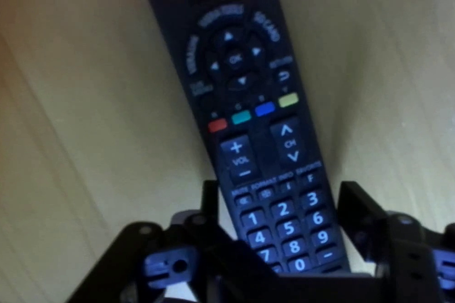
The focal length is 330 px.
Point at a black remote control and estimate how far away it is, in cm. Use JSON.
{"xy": [226, 38], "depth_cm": 13.7}
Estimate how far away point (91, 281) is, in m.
0.09
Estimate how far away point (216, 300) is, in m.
0.10
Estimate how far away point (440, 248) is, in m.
0.11
